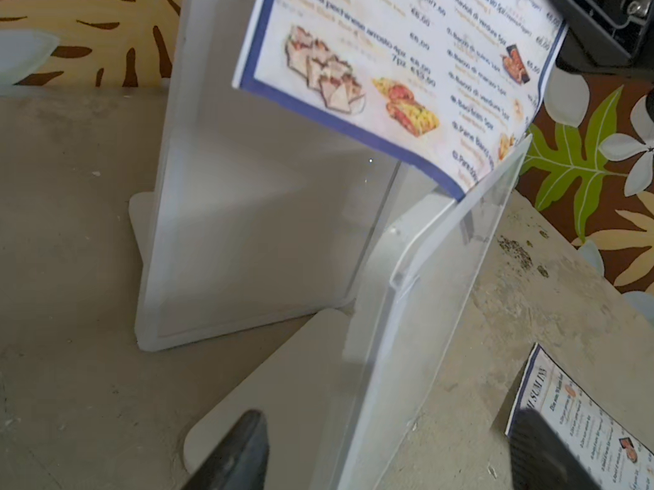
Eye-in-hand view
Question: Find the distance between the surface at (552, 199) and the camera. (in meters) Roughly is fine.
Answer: ~0.71 meters

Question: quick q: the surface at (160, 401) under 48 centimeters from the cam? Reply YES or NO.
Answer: YES

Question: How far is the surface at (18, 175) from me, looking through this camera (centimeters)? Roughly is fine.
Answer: ~34 centimeters

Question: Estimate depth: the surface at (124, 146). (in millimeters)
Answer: ~400 millimeters

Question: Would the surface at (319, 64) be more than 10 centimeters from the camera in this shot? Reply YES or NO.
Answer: YES

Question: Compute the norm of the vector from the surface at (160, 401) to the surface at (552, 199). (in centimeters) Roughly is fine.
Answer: ~68 centimeters

